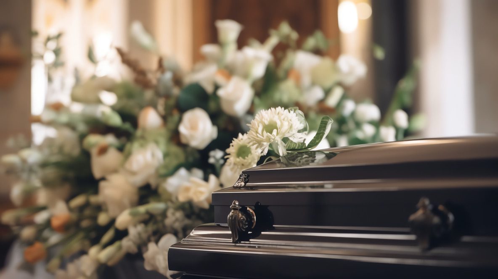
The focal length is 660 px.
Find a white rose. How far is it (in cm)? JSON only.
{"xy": [199, 191], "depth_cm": 126.3}
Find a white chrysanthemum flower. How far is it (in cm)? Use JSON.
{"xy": [275, 129], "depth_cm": 100.0}
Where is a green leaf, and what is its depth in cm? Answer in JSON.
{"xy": [321, 132], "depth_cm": 104.3}
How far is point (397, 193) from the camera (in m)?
0.839
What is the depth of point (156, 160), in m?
1.399
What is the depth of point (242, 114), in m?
1.468
